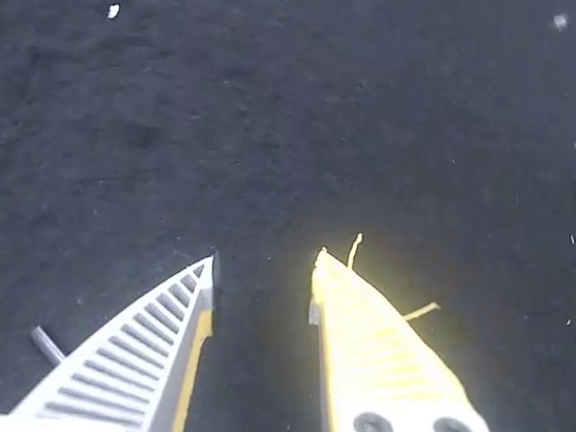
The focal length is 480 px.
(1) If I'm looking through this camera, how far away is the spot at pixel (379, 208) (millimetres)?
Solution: 209 millimetres
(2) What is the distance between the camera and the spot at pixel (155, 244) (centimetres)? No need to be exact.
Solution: 17 centimetres
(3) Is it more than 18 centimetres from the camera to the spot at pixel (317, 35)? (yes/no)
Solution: yes
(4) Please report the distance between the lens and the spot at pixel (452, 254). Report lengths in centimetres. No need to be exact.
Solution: 21 centimetres
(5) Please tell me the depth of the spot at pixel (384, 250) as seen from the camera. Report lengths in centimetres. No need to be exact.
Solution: 20 centimetres
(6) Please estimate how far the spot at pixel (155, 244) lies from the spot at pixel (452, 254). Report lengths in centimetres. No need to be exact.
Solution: 13 centimetres
